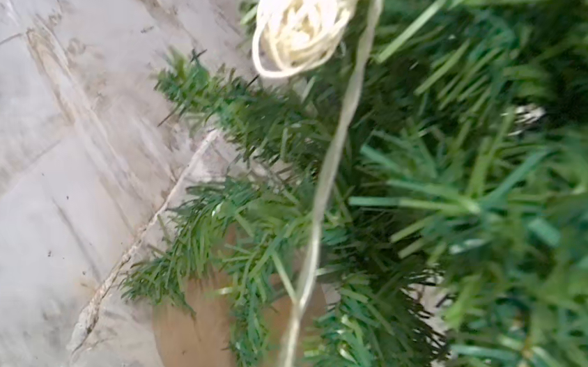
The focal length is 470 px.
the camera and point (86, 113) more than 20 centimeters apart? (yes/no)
yes
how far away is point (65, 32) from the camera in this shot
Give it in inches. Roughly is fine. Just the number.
14
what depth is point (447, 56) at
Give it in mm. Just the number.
120
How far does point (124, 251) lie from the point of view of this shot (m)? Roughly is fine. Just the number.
0.30
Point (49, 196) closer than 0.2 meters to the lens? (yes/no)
no
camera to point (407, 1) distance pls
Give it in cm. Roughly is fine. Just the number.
12
